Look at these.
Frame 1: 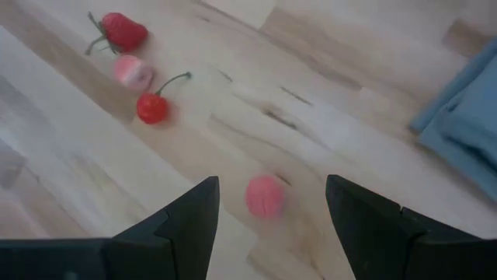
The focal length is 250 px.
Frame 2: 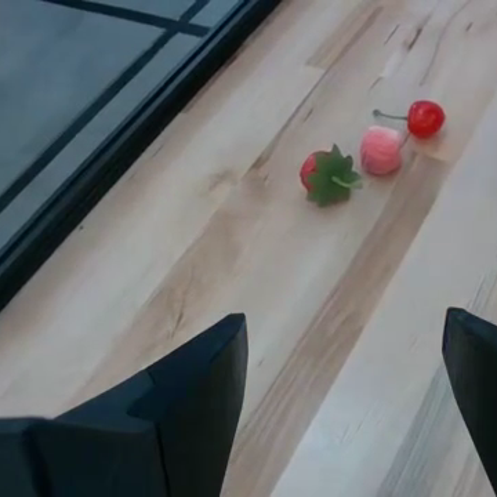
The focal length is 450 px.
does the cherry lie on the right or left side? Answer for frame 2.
Right.

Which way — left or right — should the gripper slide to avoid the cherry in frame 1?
Right.

